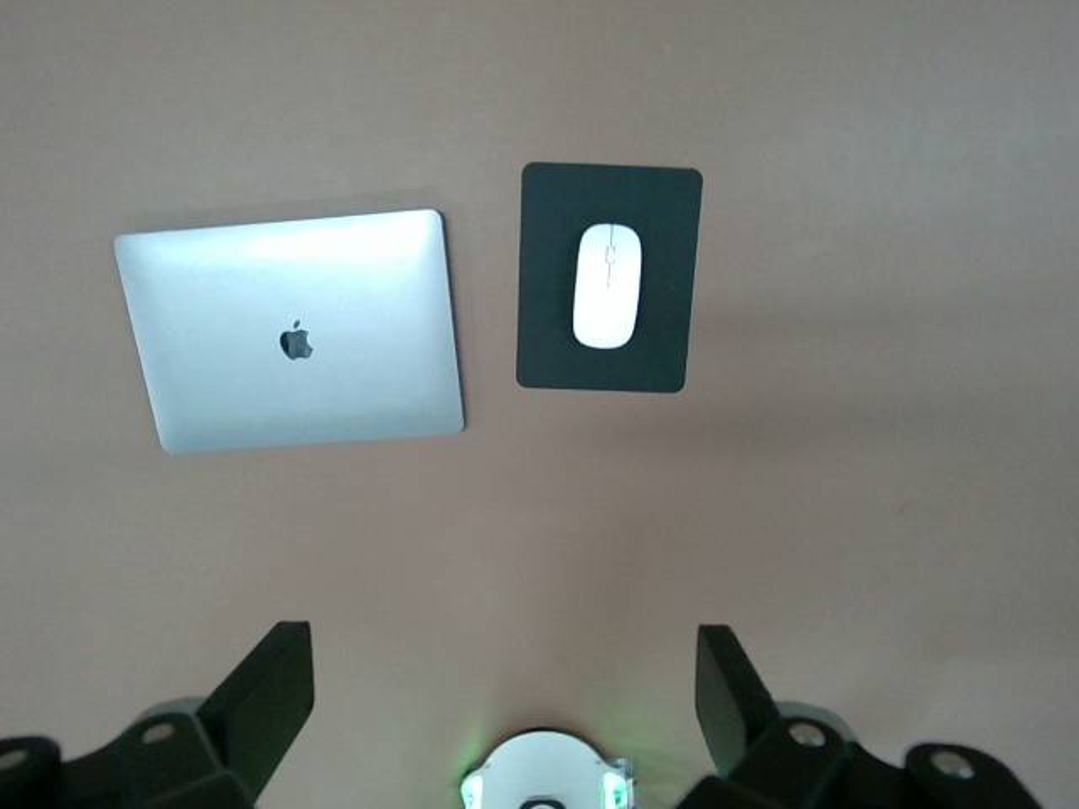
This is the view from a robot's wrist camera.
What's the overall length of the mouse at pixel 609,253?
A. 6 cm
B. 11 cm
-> B
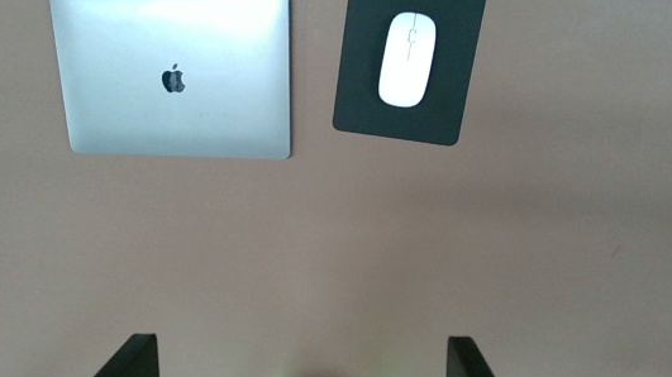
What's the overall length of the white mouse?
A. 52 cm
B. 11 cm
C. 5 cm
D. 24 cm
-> B
